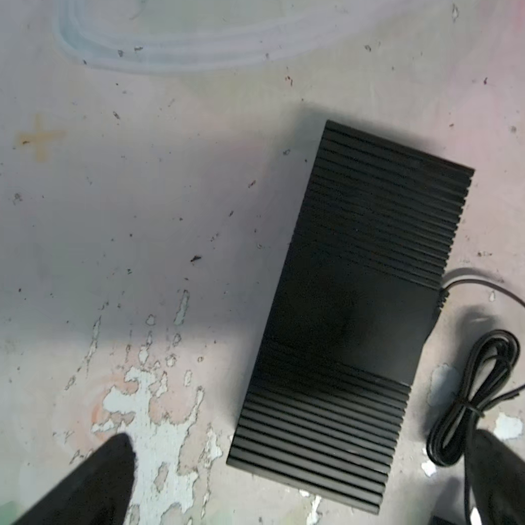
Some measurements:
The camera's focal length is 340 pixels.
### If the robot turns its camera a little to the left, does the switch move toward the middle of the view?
No.

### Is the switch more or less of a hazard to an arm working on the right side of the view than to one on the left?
More.

